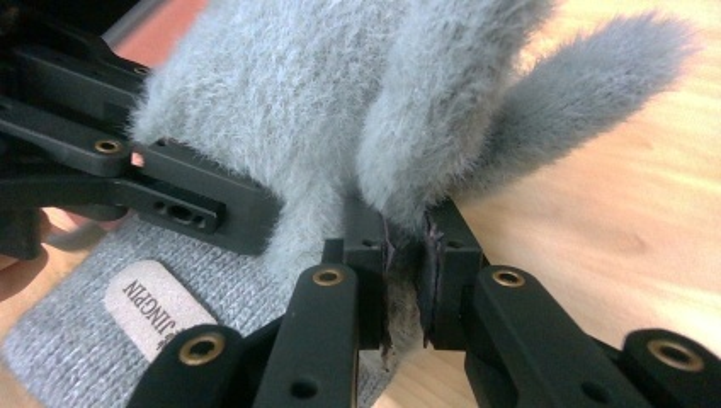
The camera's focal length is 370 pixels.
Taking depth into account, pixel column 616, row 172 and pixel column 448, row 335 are 19.1 centimeters apart.
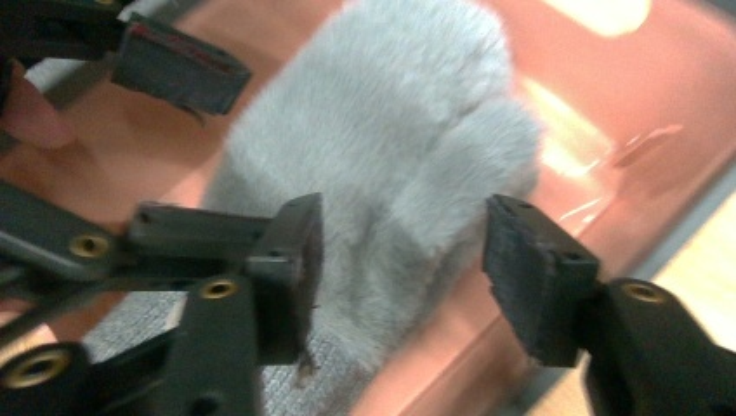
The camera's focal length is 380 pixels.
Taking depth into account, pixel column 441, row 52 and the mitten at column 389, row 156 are 4.9 centimeters apart.
